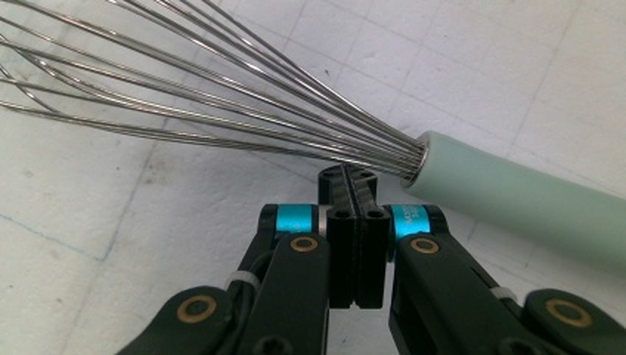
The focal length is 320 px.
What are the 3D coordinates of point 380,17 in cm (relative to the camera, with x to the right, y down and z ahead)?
(2.6, -6.1, 12.2)

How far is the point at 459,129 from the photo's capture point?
12.1cm

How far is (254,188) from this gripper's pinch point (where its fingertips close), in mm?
34

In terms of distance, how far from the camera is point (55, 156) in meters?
0.13

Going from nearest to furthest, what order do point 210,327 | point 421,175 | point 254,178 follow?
point 210,327 → point 421,175 → point 254,178

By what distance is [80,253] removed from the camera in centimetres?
12.6

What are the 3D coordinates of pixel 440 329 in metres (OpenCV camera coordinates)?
(0.020, 0.024, 0.051)

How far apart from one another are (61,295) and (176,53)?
105 millimetres

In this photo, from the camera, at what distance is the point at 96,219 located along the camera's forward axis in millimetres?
125

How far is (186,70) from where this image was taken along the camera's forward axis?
0.12 m

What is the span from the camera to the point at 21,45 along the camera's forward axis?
0.13m

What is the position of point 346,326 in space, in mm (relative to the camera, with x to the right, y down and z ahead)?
(13, 57, 123)

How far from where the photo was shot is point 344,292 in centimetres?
7.8

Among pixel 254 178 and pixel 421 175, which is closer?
pixel 421 175

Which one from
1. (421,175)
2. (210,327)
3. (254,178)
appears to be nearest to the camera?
(210,327)

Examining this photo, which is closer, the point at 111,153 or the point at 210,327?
the point at 210,327

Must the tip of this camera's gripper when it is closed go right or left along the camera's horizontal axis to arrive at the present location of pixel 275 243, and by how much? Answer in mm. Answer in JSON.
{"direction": "left", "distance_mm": 19}

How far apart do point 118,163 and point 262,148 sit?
0.06 metres

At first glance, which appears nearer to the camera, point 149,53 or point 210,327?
point 210,327

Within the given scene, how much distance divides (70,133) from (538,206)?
0.18 m

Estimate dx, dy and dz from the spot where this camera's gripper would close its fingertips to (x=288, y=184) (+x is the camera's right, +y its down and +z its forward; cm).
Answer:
(-1.9, -0.5, 1.0)

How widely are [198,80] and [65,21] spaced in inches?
2.29

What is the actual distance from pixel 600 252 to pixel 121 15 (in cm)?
20.0

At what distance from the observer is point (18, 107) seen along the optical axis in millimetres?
125

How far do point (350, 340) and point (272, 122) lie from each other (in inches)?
3.52

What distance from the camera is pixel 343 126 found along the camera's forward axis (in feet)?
0.37

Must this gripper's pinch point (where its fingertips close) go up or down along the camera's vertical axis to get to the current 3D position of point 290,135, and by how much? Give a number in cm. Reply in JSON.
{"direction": "up", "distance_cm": 2.4}
